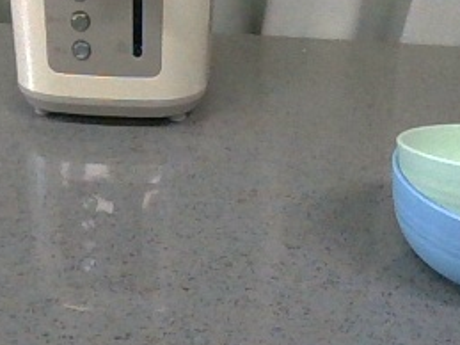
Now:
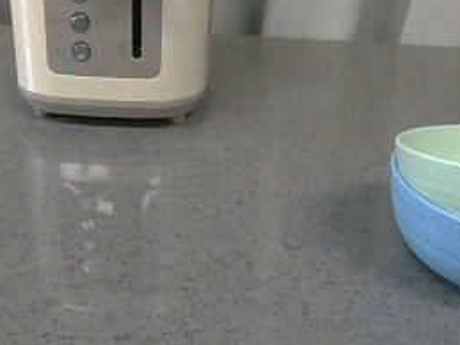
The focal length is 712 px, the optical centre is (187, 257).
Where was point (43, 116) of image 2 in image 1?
[43, 115]
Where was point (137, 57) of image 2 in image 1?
[138, 56]
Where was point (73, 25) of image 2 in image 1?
[74, 24]
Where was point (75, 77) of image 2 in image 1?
[75, 76]
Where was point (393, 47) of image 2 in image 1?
[394, 46]
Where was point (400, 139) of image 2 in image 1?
[401, 138]
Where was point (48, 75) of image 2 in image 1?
[49, 74]
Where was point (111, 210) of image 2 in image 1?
[111, 209]
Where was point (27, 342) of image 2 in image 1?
[27, 341]
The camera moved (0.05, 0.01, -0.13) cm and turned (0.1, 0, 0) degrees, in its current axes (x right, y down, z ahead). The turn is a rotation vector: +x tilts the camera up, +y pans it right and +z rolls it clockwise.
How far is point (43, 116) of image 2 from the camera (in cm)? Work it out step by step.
In image 1: (43, 115)
Lens distortion: small
With the camera's turn undone = (43, 115) rotated by (-0.1, 0, 0) degrees = (43, 116)
Shift in x = 43 - 43 = 0 px, too small to triangulate
Estimated depth ≈ 57.3 cm
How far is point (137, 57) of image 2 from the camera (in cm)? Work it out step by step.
In image 1: (138, 56)
Lens distortion: small
With the camera's turn undone = (138, 56) rotated by (-0.1, 0, 0) degrees = (138, 57)
Shift in x = 138 - 137 = 1 px, too small to triangulate
Estimated depth ≈ 51.9 cm
